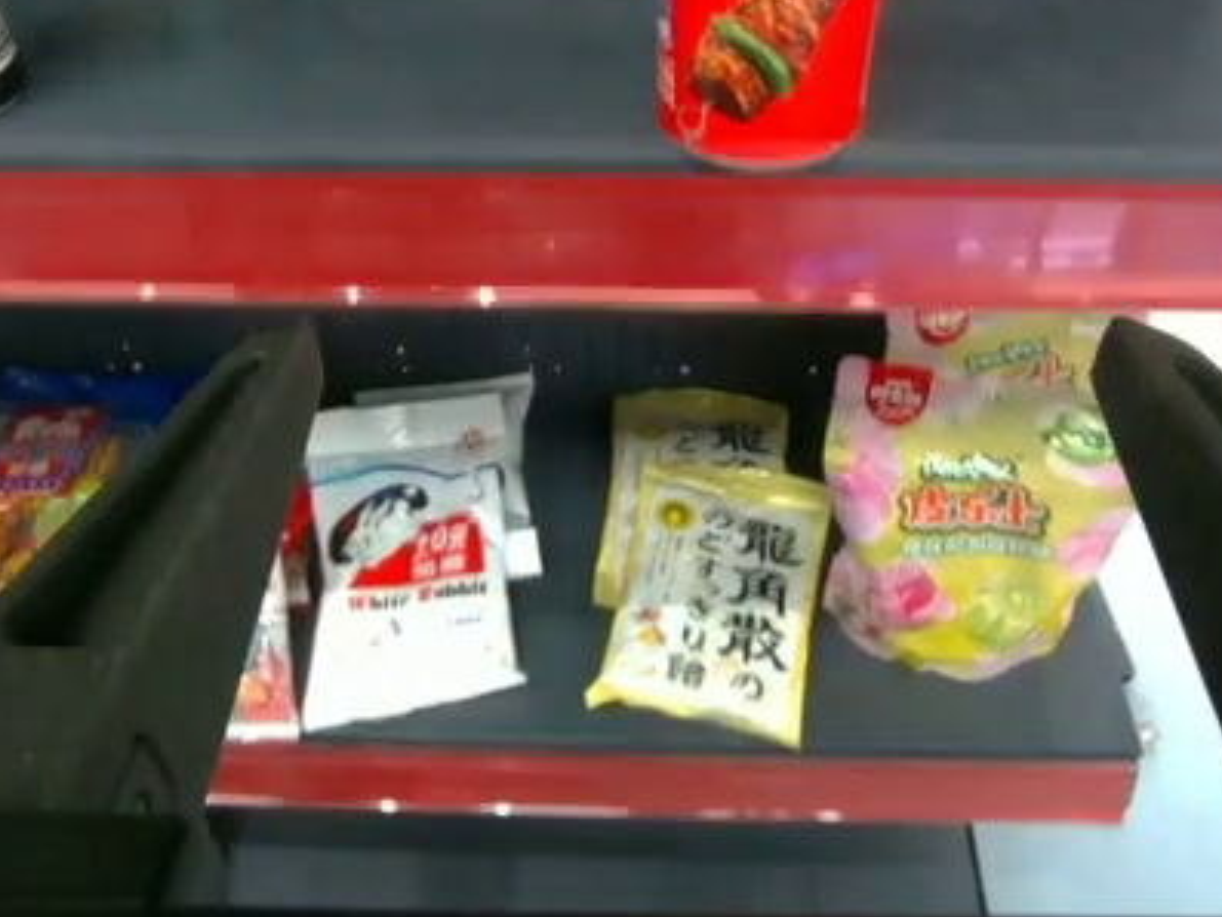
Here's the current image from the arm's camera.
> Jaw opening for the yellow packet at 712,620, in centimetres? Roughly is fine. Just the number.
12
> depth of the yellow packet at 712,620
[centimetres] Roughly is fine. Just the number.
63
